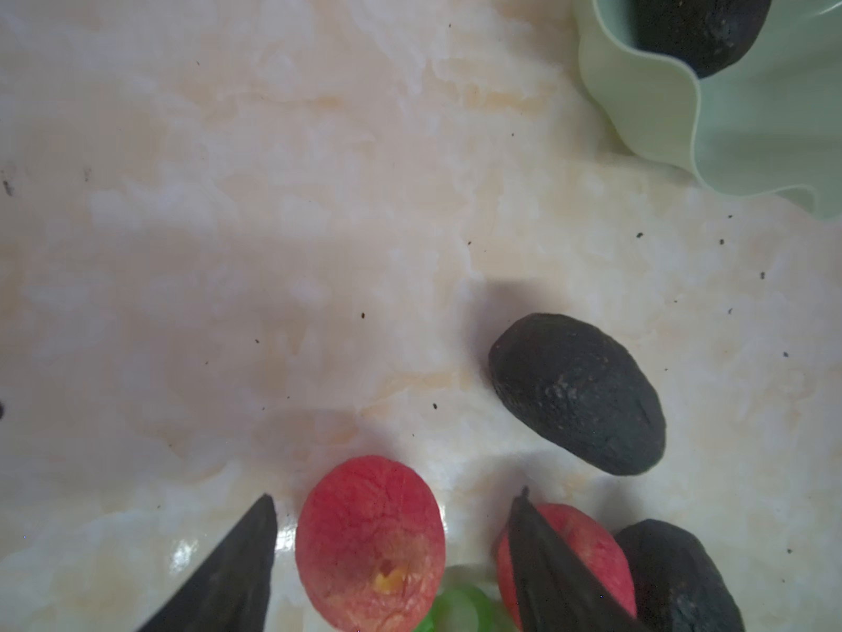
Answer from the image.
[request] For the red fruit at (369, 547), the stationary target, which direction must the pale green fruit bowl at (793, 126) be moved horizontally in the image?
[reply] left
[request] camera-relative depth of the pale green fruit bowl at (793, 126) versus the red fruit at (369, 547): closer or farther?
[reply] farther
[request] vertically in the picture, does the pale green fruit bowl at (793, 126) go down or up to reach the red fruit at (369, 547)?
[reply] down
